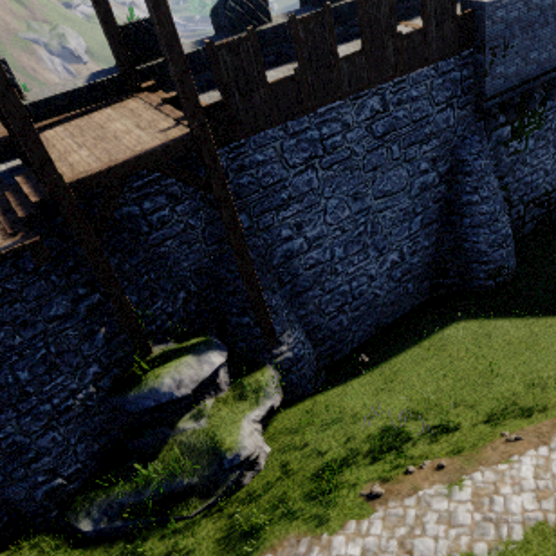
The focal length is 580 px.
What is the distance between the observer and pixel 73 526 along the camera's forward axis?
13455mm

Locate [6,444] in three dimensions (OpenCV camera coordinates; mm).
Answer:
(-5459, 3524, 12809)

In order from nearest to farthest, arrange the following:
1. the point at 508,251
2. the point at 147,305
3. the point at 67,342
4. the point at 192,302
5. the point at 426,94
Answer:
the point at 67,342, the point at 147,305, the point at 192,302, the point at 426,94, the point at 508,251

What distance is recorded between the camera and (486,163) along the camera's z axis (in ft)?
59.1

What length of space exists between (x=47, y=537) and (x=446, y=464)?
29.8 feet

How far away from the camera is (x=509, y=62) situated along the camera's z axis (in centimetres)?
1702

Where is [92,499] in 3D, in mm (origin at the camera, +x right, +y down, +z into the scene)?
(-4076, 5074, 13598)

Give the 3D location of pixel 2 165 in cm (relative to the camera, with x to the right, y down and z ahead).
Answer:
(-637, -258, 1555)

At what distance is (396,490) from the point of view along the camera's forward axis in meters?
11.7

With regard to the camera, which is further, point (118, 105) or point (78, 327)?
point (118, 105)

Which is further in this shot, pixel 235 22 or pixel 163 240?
pixel 235 22

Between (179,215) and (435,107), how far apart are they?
816 centimetres

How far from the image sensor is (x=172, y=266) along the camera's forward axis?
49.2 ft

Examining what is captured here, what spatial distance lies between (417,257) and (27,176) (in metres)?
11.5

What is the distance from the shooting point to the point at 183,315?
1518 centimetres

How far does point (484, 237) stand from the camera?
734 inches

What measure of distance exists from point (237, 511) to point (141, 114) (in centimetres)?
944

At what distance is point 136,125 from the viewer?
13.9 meters

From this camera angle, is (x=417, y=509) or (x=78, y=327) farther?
(x=78, y=327)

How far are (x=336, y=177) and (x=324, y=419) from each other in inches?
262

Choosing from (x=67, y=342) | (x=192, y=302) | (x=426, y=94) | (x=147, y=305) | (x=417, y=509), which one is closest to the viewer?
(x=417, y=509)

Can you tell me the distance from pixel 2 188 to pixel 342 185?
318 inches

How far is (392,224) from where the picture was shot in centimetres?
1805
